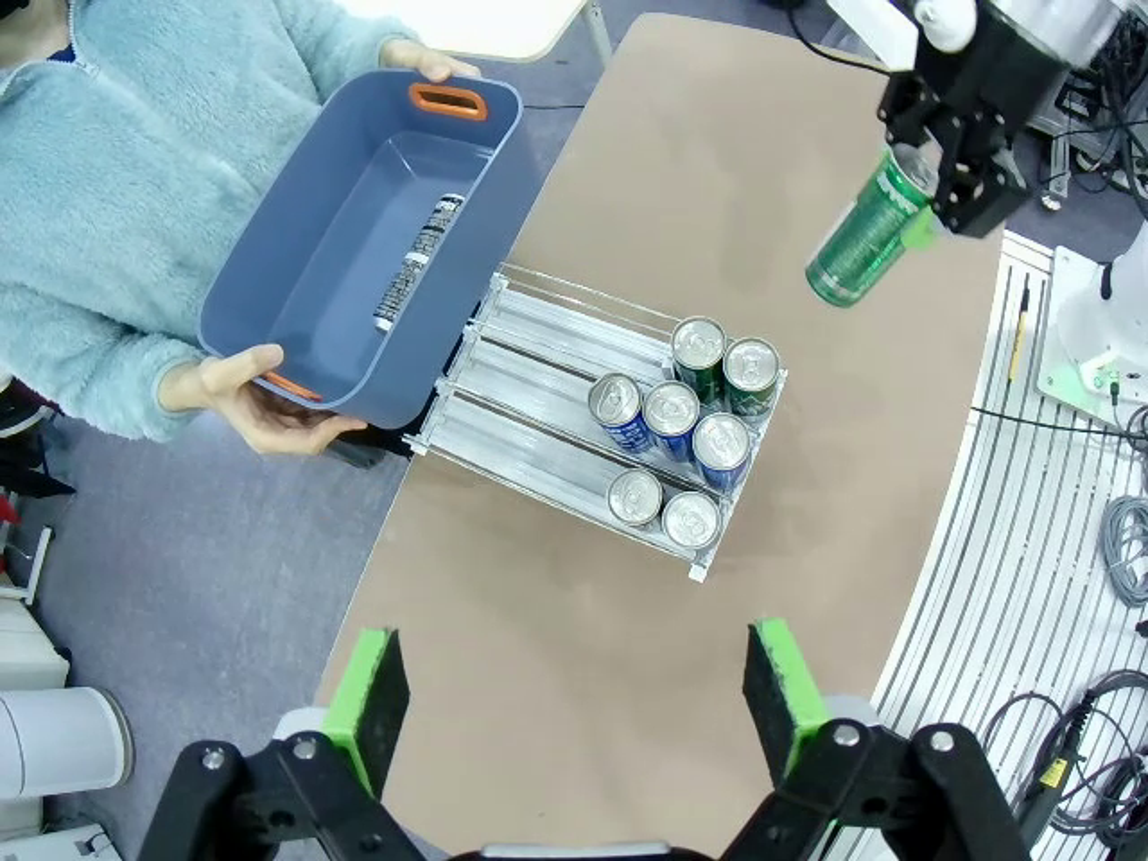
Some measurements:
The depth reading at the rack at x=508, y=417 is 75 cm.
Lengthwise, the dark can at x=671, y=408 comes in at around 7 cm.
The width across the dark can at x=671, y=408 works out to 5 cm.
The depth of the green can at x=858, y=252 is 41 cm.
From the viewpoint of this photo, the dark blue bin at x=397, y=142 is 63 cm away.
